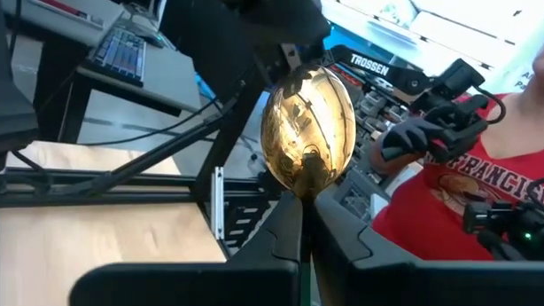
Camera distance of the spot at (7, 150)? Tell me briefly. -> In this image, the depth of the spot at (7, 150) is roughly 38.8cm.
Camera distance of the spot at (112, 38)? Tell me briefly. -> In this image, the depth of the spot at (112, 38) is roughly 99.3cm.
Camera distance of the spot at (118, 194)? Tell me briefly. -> In this image, the depth of the spot at (118, 194) is roughly 53.3cm.
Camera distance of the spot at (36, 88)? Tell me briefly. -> In this image, the depth of the spot at (36, 88) is roughly 74.4cm.
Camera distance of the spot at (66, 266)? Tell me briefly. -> In this image, the depth of the spot at (66, 266) is roughly 40.0cm.
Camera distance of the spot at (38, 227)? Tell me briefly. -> In this image, the depth of the spot at (38, 227) is roughly 42.5cm.
